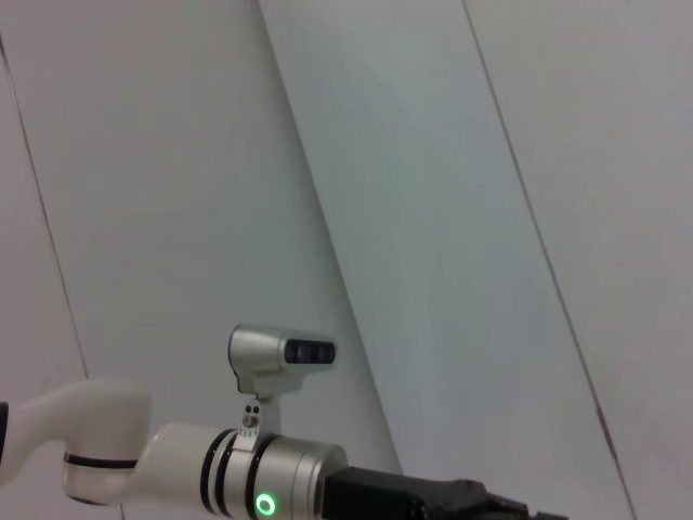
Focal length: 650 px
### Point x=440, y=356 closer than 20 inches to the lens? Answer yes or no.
no

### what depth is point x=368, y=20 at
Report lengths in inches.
30.4 inches

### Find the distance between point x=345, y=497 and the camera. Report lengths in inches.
16.5 inches

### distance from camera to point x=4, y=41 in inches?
31.8 inches

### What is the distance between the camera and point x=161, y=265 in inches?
33.2 inches

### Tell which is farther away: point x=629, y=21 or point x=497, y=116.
point x=497, y=116

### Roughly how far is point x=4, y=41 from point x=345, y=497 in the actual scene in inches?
28.0 inches

